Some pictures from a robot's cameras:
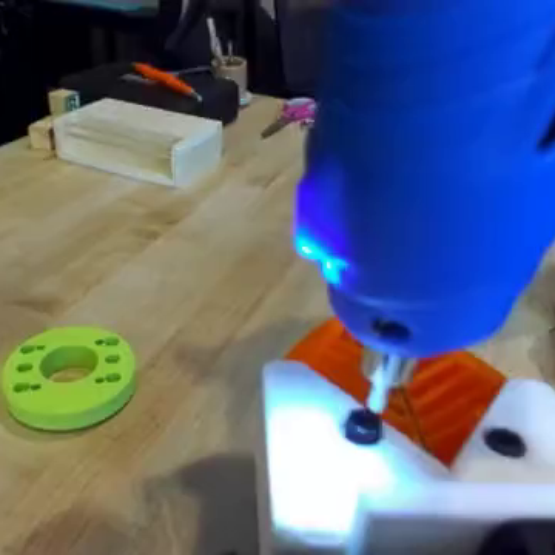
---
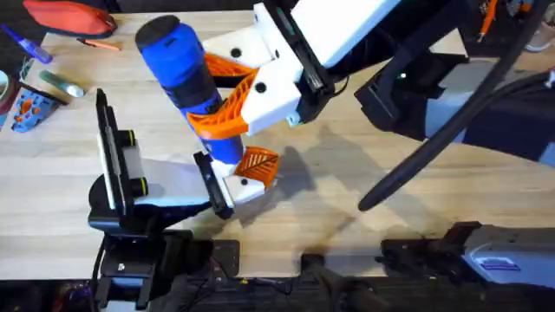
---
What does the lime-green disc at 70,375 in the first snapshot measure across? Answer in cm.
8.5
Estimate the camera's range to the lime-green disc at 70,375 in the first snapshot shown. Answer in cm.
39.5
